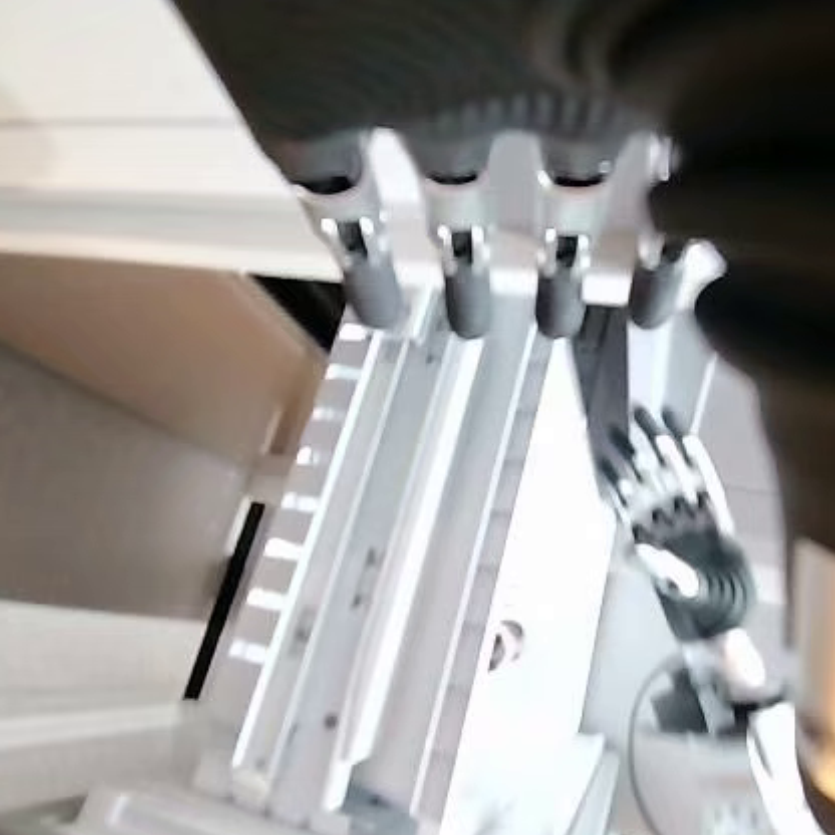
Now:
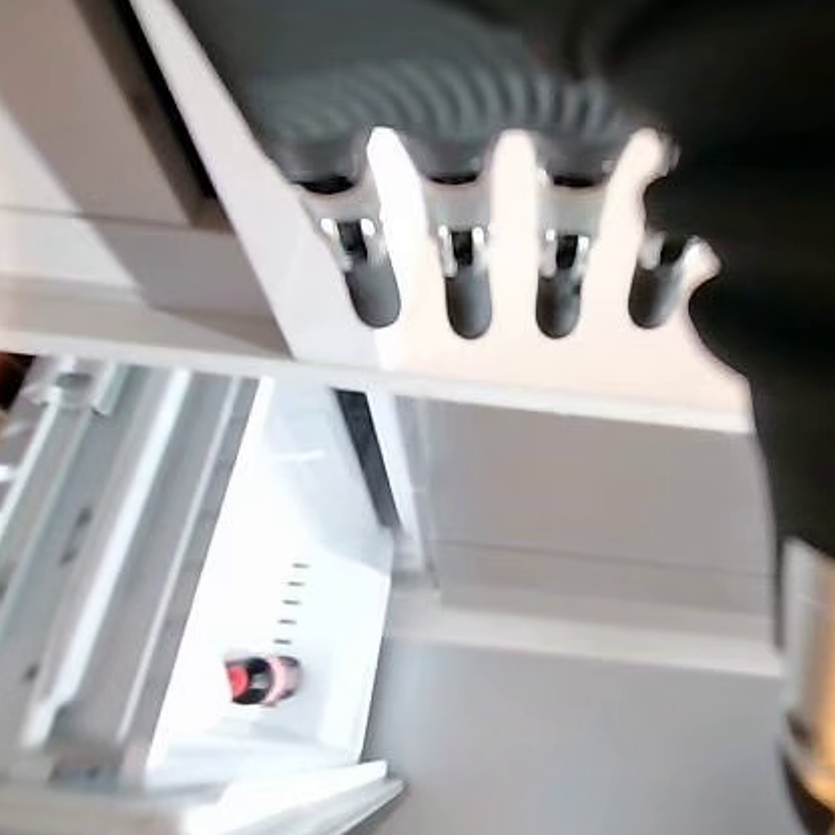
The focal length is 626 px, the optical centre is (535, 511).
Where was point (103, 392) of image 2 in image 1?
[421, 320]
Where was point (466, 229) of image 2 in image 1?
on the gripper
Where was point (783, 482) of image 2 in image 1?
on the gripper
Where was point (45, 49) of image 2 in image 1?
out of view
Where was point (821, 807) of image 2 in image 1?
on the gripper
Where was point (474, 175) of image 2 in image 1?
on the gripper
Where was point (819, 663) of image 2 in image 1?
on the gripper
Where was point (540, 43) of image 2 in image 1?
on the gripper
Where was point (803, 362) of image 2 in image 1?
on the gripper
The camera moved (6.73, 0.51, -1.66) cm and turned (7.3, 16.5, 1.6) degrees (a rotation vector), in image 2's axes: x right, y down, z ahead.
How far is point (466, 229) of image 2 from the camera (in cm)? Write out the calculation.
Match in image 1: it moves with the camera, so can't triangulate
Estimated depth: about 14.8 cm
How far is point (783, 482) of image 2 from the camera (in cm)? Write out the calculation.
Match in image 1: it moves with the camera, so can't triangulate
Estimated depth: about 7.5 cm
